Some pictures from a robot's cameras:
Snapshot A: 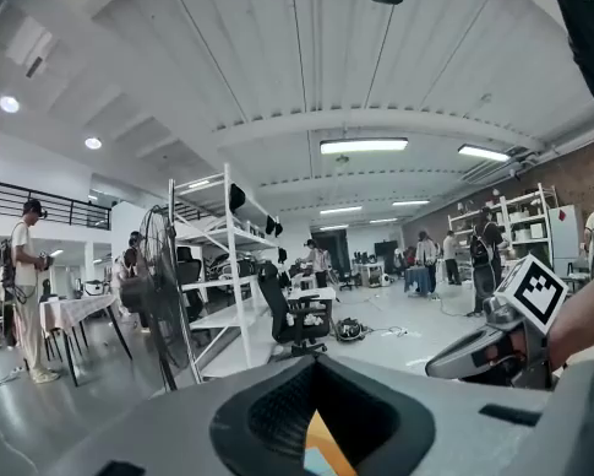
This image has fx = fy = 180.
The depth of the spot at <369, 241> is 5.66 metres.
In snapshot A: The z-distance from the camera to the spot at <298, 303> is 2.25 metres.
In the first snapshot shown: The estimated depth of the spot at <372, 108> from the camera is 2.13 metres.
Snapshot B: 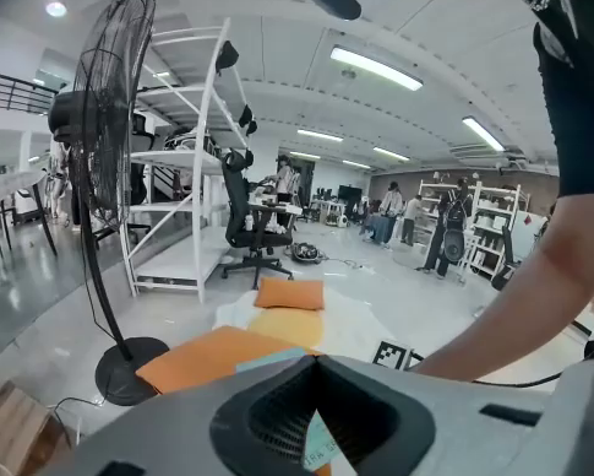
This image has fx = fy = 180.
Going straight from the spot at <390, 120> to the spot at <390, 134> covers 0.76 metres.
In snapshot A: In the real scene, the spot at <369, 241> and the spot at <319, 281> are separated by 2.47 metres, point to point.
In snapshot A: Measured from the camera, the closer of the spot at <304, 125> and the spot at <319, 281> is the spot at <304, 125>.
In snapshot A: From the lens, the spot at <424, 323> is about 2.22 metres away.
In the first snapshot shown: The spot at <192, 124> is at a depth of 1.92 metres.
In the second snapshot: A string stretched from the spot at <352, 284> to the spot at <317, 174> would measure 4.55 metres.
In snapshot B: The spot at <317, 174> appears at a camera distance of 5.73 metres.
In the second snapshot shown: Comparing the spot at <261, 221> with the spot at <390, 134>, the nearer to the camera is the spot at <261, 221>.
